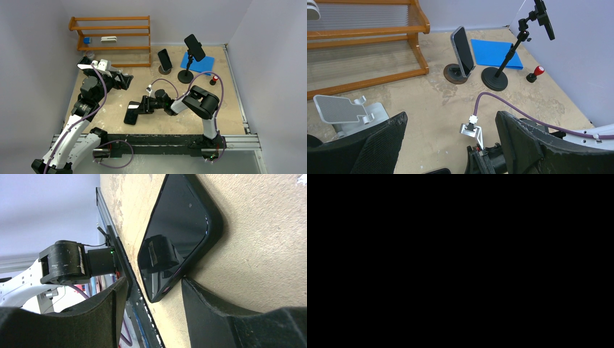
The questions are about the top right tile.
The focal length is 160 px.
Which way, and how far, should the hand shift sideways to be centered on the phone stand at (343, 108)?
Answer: 23.1cm left, roughly.
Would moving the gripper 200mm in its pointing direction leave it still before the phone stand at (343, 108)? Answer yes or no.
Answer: No.
